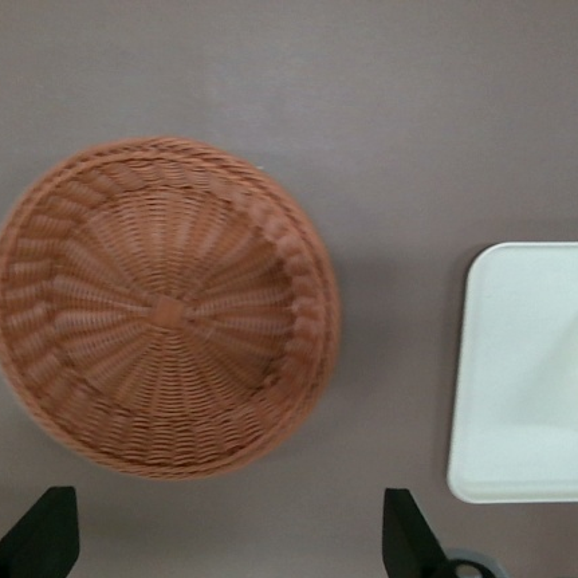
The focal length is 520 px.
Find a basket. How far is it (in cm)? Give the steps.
Position in the image: (164, 294)
Opposite edges: (162, 138), (162, 478)
Size in the image = 478 - 138 = 340 px
Actual size ≈ 28.8 cm
Depth = focal length * actual size / size in the image = 520 * 28.8 / 340 = 44.0 cm
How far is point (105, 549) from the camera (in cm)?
55.6
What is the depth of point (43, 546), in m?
0.126
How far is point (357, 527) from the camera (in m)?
0.549
